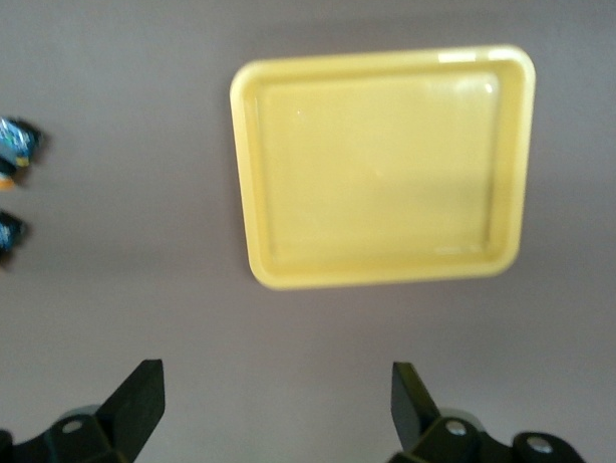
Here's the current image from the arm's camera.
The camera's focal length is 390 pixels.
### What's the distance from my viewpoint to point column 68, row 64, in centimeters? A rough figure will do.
43

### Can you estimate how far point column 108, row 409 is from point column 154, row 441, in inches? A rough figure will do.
23

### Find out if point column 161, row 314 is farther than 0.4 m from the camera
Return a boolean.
True

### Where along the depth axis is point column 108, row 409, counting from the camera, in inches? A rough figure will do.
5

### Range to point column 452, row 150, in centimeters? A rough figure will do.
47

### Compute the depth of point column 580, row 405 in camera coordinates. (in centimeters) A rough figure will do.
58

